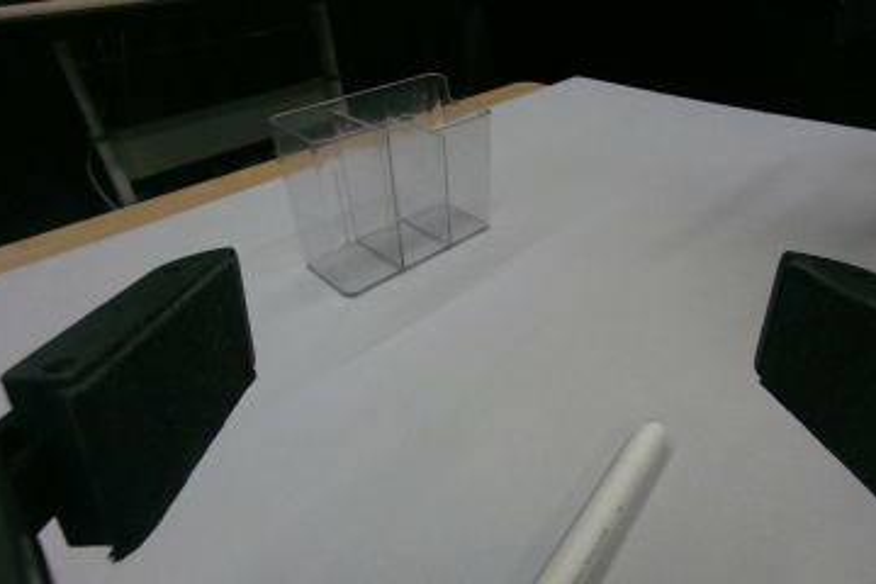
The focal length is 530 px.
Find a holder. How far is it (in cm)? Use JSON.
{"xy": [380, 149], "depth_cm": 30.0}
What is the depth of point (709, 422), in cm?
24.0
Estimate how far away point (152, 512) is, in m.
0.067
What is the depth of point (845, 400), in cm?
6.8
